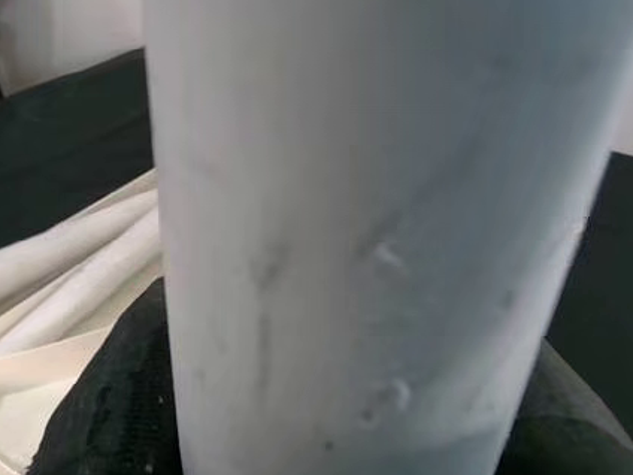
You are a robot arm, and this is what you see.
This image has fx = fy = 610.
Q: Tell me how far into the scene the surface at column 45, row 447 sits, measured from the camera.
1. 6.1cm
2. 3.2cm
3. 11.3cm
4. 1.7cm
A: 1. 6.1cm
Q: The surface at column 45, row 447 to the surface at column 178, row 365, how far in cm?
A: 1.7cm.
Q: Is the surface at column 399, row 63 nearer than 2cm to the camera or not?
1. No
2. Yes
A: 1. No
